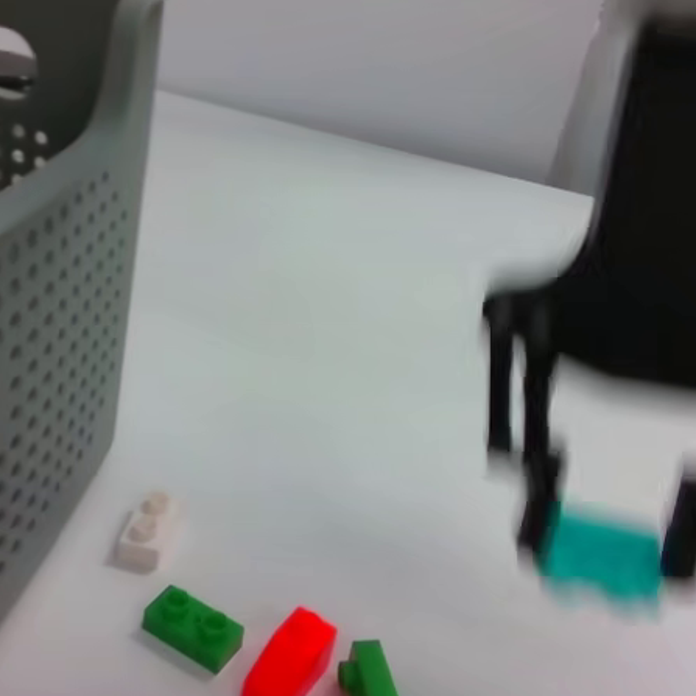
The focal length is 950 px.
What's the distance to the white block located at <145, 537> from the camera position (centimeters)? 34.7
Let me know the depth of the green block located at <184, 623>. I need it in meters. 0.317
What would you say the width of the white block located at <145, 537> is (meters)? 0.018
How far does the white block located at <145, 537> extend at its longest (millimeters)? 32
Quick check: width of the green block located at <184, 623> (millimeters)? 16
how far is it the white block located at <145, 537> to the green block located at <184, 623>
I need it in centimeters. 4.1
